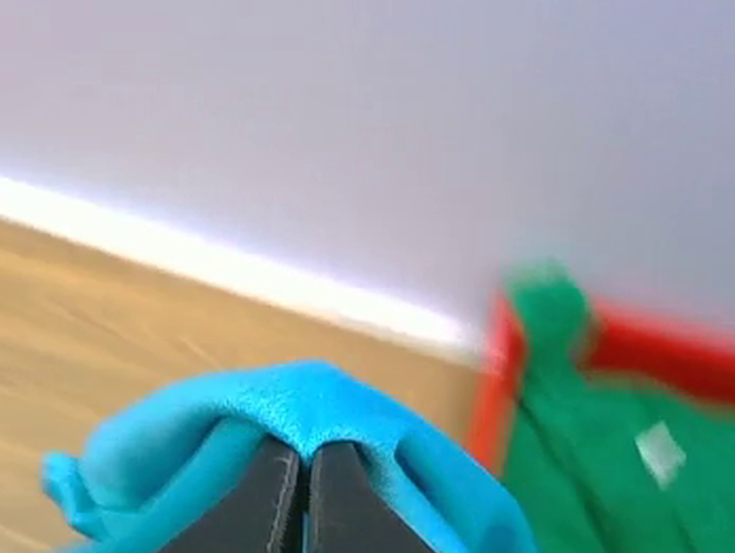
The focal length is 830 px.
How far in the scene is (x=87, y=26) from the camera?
22.27 inches

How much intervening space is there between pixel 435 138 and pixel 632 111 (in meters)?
0.12

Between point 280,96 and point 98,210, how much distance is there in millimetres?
245

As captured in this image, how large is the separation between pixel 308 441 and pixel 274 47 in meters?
0.44

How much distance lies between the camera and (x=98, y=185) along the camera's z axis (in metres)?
0.69

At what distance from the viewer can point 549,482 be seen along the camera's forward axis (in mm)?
580

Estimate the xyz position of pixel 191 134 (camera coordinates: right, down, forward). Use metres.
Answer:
(-0.130, -0.104, 0.616)

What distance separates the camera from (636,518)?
22.00 inches

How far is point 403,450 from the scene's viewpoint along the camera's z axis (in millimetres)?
137

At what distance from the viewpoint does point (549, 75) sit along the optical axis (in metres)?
0.48

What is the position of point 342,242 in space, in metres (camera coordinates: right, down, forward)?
(-0.020, -0.026, 0.657)

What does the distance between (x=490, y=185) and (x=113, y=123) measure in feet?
0.95

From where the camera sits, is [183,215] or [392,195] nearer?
[392,195]

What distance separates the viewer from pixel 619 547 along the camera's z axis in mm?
558

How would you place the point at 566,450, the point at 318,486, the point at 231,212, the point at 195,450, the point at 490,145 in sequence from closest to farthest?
the point at 318,486
the point at 195,450
the point at 490,145
the point at 566,450
the point at 231,212

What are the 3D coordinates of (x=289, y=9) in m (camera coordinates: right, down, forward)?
(-0.047, -0.159, 0.506)

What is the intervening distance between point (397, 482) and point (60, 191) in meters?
0.66

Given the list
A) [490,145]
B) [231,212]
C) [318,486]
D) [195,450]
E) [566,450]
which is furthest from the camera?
[231,212]

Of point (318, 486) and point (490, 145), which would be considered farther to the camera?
point (490, 145)

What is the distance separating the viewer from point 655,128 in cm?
49.0

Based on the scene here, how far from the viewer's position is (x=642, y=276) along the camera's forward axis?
58.5 cm

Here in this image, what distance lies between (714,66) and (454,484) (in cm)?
37.8

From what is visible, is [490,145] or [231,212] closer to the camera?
[490,145]
